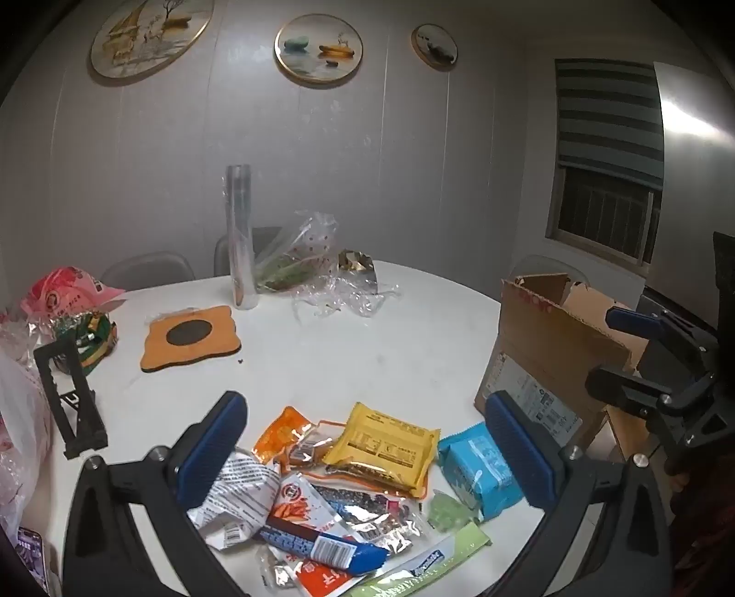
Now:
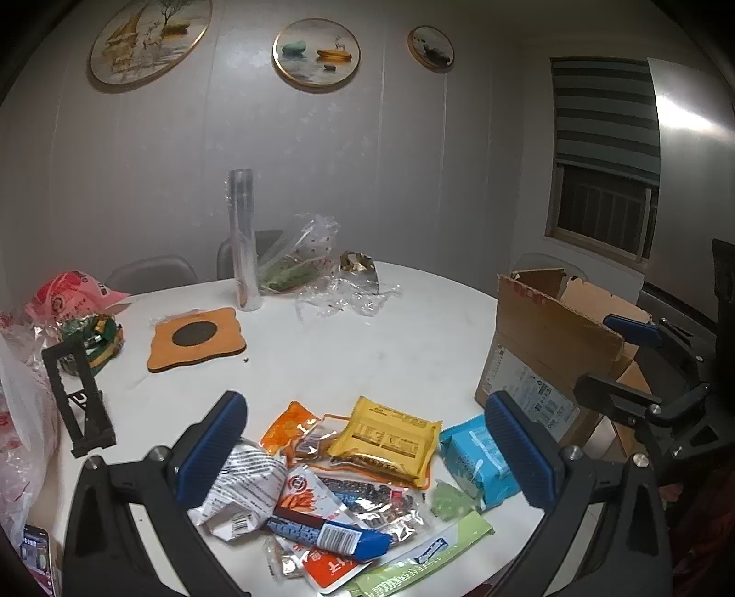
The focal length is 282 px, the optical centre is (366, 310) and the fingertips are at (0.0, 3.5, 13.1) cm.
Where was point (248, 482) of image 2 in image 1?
[240, 492]
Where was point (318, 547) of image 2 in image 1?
[311, 559]
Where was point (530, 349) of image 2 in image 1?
[533, 357]
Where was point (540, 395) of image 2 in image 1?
[542, 404]
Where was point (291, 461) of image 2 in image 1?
[285, 469]
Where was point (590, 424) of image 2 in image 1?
[590, 434]
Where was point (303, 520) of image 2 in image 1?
[297, 531]
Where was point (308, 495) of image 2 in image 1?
[301, 504]
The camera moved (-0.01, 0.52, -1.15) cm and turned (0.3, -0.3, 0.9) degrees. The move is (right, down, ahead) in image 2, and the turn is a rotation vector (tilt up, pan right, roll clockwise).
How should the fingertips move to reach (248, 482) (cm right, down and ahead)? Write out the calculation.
Same point in image 1: (240, 492)
Lens distortion: too large to triangulate
Depth ≈ 18.3 cm
Right of the camera ≈ -9.6 cm
Down from the camera ≈ 14.0 cm
From the fingertips = (right, down, depth) − fingertips = (-9.6, 14.0, 18.3) − (0.0, 3.5, 13.1) = (-9.6, 10.5, 5.2) cm
Would the fingertips close on that exact spot? no
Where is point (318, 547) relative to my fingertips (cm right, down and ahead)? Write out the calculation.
Same point in image 1: (311, 559)
Lens distortion: too large to triangulate
Depth ≈ 15.4 cm
Right of the camera ≈ -3.6 cm
Down from the camera ≈ 17.9 cm
From the fingertips = (right, down, depth) − fingertips = (-3.6, 17.9, 15.4) − (0.0, 3.5, 13.1) = (-3.6, 14.4, 2.3) cm
Would the fingertips close on that exact spot? no
